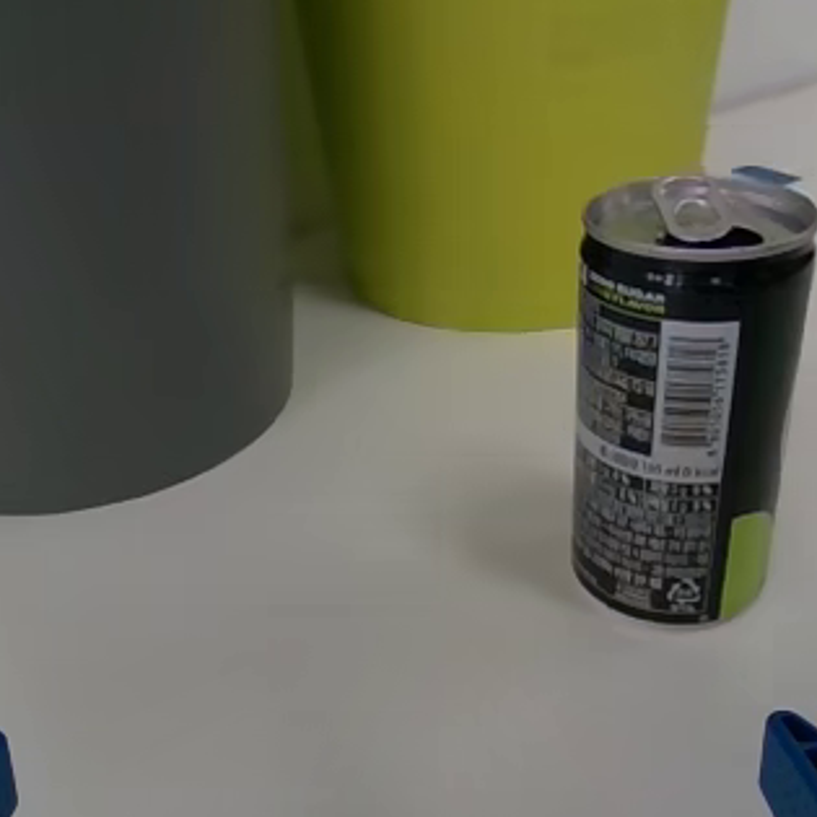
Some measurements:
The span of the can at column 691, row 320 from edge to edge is 4.7 cm.
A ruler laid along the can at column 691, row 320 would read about 11.0 cm.
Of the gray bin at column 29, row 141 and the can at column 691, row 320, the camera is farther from the gray bin.
